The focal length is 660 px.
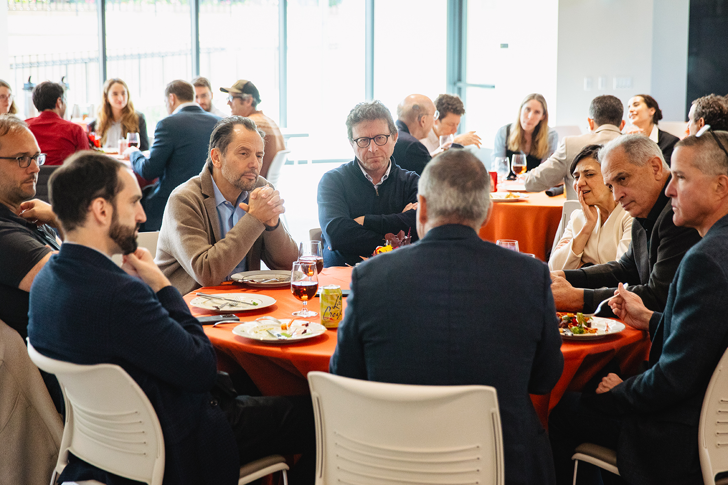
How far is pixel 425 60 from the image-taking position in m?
11.5

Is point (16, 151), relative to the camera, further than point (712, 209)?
Yes

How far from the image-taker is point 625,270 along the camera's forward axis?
268 cm

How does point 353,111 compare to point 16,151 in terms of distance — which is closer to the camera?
point 16,151

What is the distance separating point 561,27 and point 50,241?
7.08m

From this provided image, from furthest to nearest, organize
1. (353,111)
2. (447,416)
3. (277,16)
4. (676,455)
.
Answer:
1. (277,16)
2. (353,111)
3. (676,455)
4. (447,416)

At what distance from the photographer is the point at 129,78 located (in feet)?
32.6

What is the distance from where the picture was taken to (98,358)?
1570 mm

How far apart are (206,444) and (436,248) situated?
0.80 metres

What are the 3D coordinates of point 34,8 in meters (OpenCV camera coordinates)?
(-4.61, -3.27, 9.21)

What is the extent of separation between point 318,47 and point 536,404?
398 inches

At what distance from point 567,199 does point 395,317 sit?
12.0 feet

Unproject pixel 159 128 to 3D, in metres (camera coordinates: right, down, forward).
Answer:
(-1.55, -0.86, 4.99)

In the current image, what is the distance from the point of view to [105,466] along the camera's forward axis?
1.71 m

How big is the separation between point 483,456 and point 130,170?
115 centimetres

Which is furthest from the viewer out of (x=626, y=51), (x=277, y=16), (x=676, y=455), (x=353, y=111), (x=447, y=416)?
(x=277, y=16)

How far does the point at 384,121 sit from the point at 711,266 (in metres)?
1.96

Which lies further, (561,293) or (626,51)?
(626,51)

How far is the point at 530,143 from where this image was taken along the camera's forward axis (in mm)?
6168

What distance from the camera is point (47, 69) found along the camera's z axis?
31.3ft

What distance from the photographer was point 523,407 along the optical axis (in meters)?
1.51

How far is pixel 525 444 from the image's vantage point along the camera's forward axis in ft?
4.95

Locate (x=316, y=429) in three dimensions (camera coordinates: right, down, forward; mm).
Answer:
(-112, 445, 1560)
